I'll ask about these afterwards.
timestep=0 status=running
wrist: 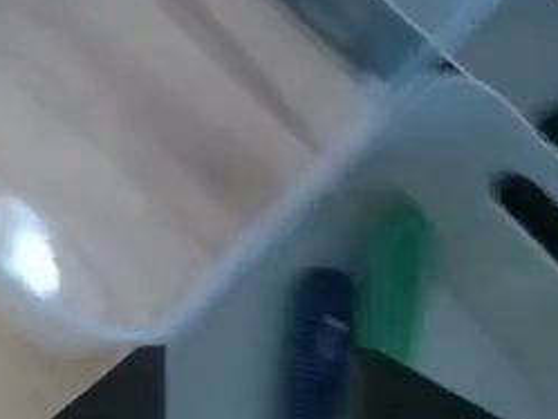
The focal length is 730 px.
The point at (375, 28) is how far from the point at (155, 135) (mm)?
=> 100 millimetres.
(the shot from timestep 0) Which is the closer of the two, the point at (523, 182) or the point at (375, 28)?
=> The point at (523, 182).
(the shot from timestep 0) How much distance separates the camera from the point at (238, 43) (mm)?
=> 301 millimetres.
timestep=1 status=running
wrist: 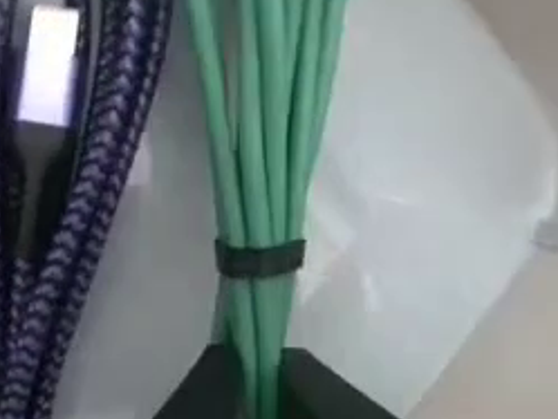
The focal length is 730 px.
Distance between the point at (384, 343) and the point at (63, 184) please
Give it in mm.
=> 71 millimetres.
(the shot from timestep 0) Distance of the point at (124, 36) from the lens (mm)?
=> 282 millimetres.
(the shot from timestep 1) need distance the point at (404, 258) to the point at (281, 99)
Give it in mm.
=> 55 millimetres.
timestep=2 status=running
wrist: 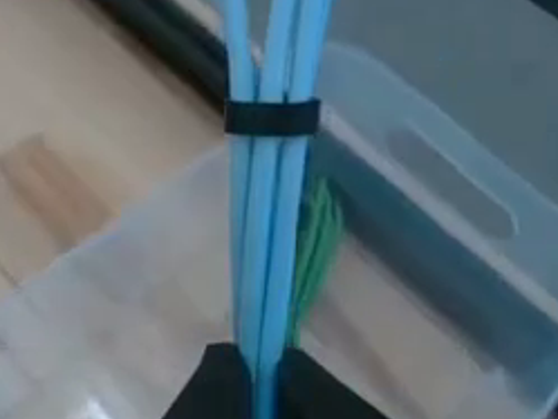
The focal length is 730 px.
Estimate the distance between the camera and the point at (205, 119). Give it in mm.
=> 338 millimetres.
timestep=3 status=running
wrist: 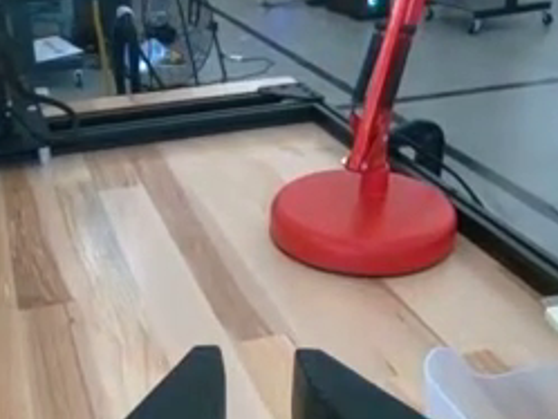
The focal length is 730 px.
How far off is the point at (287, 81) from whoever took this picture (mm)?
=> 921 millimetres.
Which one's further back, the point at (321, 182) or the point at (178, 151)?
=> The point at (178, 151).
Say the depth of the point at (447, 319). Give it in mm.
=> 503 millimetres.
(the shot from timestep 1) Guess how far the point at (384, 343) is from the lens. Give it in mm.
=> 143 millimetres.
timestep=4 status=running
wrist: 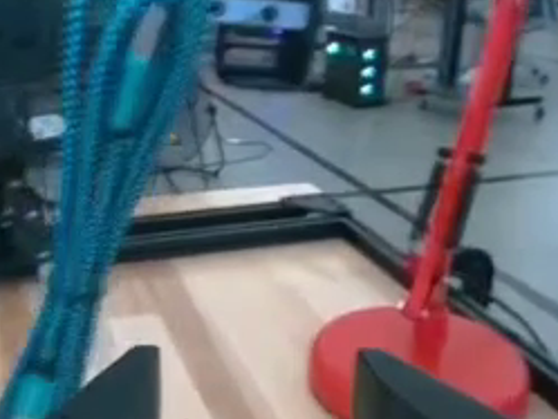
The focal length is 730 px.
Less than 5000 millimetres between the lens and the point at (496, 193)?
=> Yes.
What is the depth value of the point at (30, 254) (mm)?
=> 645 millimetres.
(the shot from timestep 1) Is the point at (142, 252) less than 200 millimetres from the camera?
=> Yes.
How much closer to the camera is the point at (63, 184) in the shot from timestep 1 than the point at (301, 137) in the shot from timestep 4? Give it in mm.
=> 4103 millimetres.
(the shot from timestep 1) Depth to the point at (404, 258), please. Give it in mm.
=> 145 millimetres.
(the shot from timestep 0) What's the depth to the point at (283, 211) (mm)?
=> 280 millimetres.
